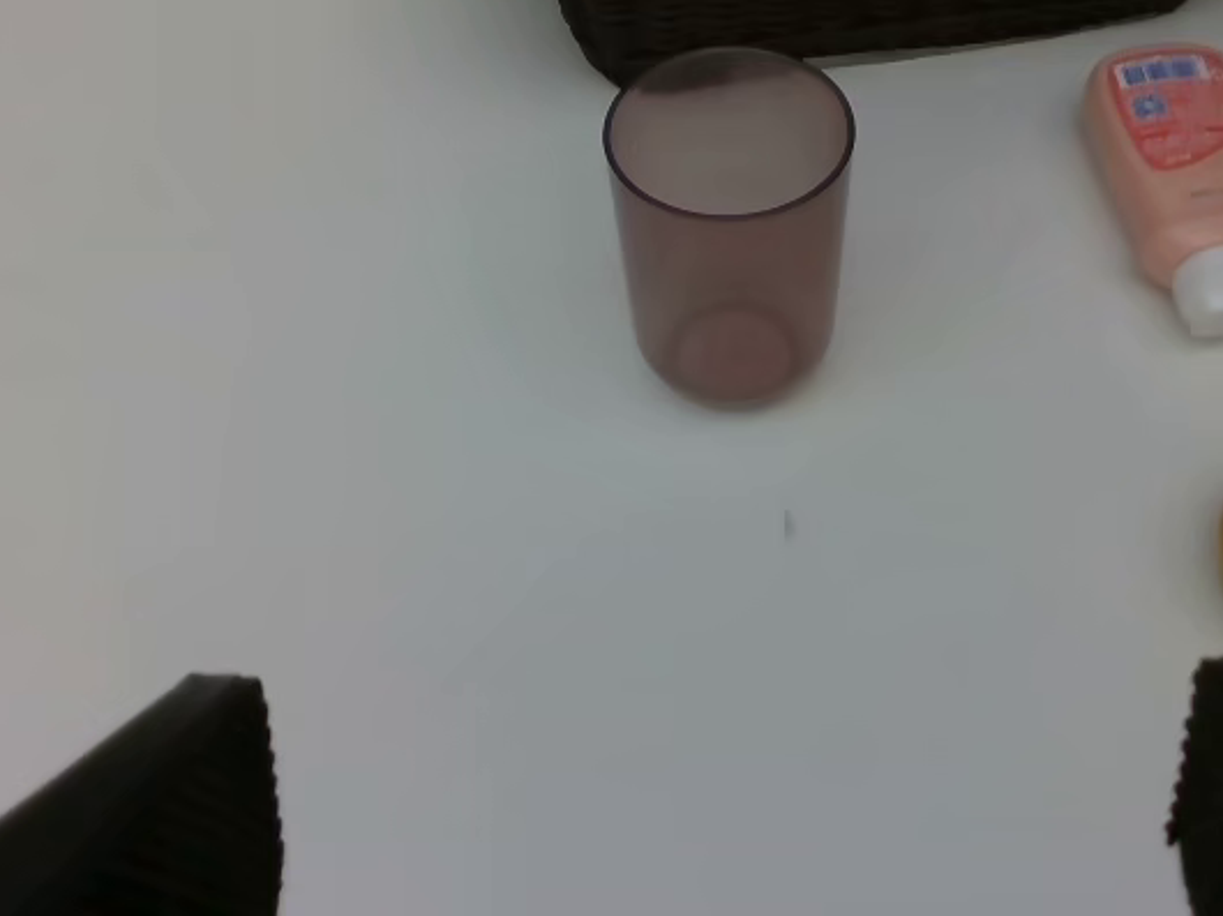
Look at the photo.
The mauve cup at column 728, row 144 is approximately 6.1 centimeters in width.
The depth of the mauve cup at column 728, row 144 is 41.0 centimeters.
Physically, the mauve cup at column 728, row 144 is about 10.5 centimeters in length.
